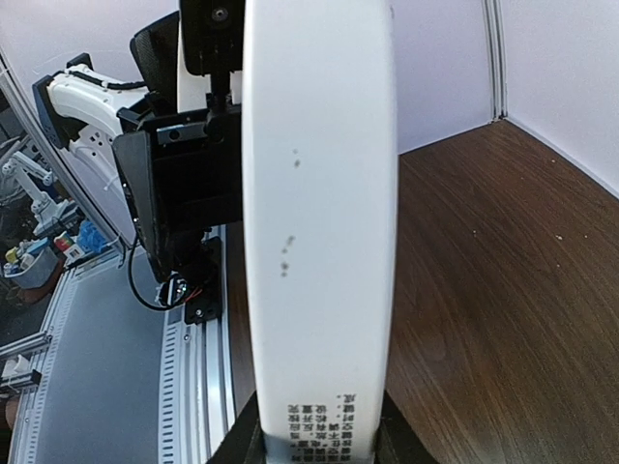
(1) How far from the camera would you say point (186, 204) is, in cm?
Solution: Around 17.8 centimetres.
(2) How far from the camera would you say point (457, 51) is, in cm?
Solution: Around 62.7 centimetres.
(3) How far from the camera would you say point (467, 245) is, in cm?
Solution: Around 45.9 centimetres.
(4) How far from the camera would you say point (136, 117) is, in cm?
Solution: Around 26.0 centimetres.
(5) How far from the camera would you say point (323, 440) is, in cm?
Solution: Around 6.8 centimetres.
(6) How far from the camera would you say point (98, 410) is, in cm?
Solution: Around 41.7 centimetres.
